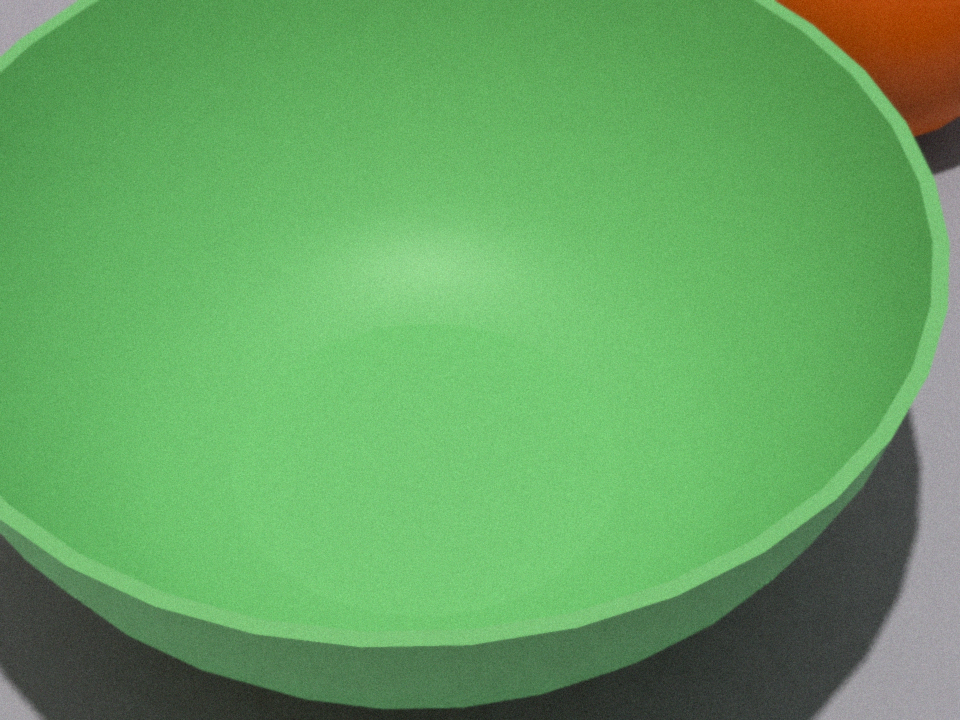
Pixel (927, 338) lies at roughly forty centimetres from the camera.
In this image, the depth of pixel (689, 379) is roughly forty-seven centimetres.
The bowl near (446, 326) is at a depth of forty-nine centimetres.
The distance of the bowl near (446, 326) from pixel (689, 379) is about six centimetres.
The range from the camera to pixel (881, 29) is fifty centimetres.
